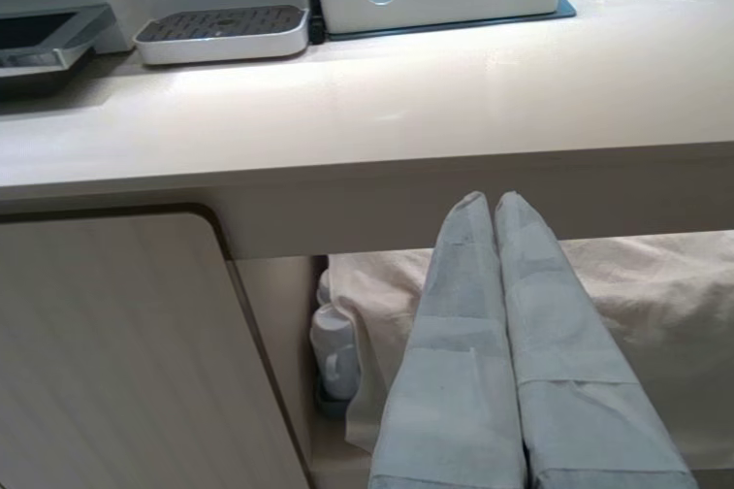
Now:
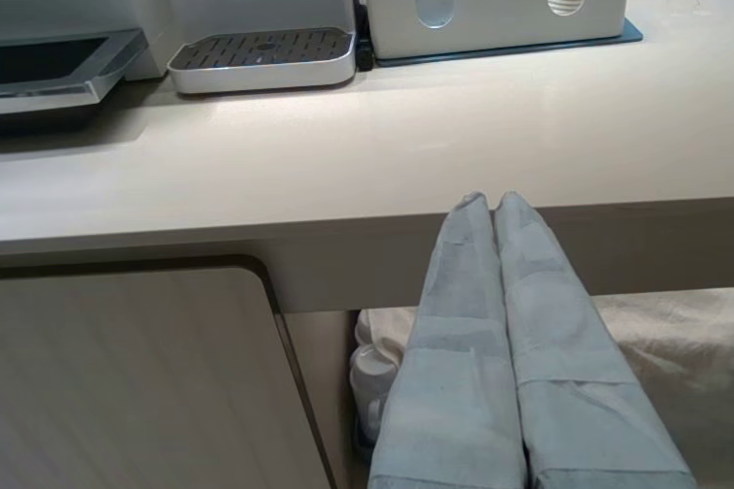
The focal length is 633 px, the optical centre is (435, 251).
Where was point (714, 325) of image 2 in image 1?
[649, 284]
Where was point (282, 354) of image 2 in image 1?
[234, 297]
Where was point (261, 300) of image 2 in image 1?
[212, 246]
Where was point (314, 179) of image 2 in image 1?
[260, 135]
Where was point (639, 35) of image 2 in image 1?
[573, 11]
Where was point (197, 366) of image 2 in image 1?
[157, 309]
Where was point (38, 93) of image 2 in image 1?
[11, 60]
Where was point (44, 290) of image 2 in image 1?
[15, 235]
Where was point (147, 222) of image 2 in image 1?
[107, 172]
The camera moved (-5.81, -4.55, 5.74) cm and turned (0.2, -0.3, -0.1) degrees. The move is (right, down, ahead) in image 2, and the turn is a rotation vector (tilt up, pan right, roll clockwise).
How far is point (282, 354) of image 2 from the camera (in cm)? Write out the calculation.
In image 1: (234, 297)
Lens distortion: small
Without the rotation = (234, 297) rotated by (-0.2, 0.3, 0.1) degrees = (238, 299)
Disparity in y = 299 − 354 = -55 px
Pixels from centre = 299 − 251 = 48 px
Depth = (focal length × move down − pixels from centre × move ahead) / disparity = (633 × (-4.55) − 48 × 5.74) / (-55) = (-2880.15 − 275.52) / (-55) = -3155.67 / (-55) = 57.4 cm
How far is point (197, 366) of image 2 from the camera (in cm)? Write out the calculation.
In image 1: (157, 309)
Lens distortion: small
Without the rotation = (157, 309) rotated by (-0.2, 0.3, 0.1) degrees = (161, 311)
Disparity in y = 311 − 366 = -55 px
Pixels from centre = 311 − 251 = 60 px
Depth = (focal length × move down − pixels from centre × move ahead) / disparity = (633 × (-4.55) − 60 × 5.74) / (-55) = (-2880.15 − 344.4) / (-55) = -3224.55 / (-55) = 58.6 cm
